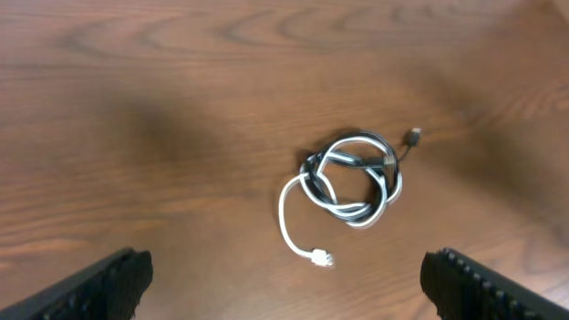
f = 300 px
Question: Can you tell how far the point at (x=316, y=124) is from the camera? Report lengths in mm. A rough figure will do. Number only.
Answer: 417

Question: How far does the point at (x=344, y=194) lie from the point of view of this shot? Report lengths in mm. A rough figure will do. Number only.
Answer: 387

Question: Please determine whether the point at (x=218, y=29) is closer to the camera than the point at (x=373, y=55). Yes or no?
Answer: Yes.

